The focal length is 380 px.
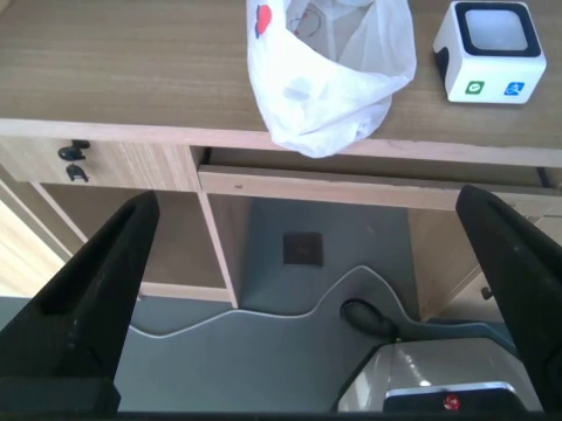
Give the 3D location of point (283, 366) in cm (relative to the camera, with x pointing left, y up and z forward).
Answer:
(-0.5, -39.6, 97.2)

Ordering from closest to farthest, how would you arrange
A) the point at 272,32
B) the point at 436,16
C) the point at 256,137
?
the point at 272,32 < the point at 256,137 < the point at 436,16

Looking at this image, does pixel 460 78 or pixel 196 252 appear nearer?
pixel 460 78

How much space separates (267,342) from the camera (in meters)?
1.005

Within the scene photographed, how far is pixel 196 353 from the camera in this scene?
38.87 inches

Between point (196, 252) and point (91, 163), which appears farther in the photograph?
point (196, 252)

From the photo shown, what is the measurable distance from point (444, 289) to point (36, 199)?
2.807 feet

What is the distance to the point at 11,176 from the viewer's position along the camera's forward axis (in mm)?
592

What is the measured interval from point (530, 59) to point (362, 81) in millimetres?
214

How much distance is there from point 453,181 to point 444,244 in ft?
1.361

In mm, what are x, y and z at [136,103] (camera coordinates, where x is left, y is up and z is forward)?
(179, 131, 471)

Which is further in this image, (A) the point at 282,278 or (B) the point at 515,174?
(A) the point at 282,278

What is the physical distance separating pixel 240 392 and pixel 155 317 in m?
0.306

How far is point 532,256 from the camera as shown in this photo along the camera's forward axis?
0.098m

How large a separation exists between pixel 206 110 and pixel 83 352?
0.416 metres

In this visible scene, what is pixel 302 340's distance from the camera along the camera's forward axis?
39.69 inches

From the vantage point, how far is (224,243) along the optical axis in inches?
30.75

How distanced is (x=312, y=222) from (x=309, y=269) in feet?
0.514

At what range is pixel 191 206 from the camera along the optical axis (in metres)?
1.083

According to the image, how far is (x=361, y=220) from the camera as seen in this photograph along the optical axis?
1209 millimetres

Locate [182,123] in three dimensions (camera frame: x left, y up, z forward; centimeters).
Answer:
(11.7, 10.2, 45.3)

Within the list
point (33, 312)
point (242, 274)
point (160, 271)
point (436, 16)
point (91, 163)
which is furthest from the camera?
point (242, 274)

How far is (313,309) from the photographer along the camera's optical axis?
105.5 cm
